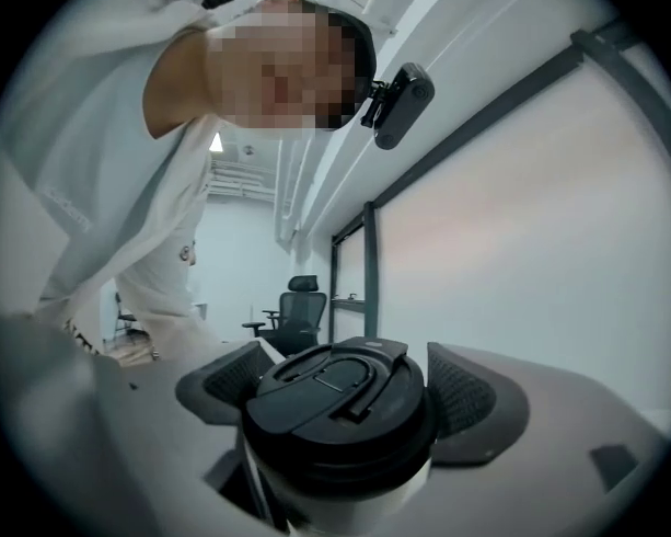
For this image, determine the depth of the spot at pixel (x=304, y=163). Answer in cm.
119.0 cm
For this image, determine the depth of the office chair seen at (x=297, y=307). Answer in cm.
159.3 cm
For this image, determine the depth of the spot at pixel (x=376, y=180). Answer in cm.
111.4 cm
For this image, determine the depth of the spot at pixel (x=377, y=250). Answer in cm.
132.0 cm
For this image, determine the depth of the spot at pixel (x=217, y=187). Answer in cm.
236.3 cm
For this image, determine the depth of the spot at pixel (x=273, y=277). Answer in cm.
287.4 cm
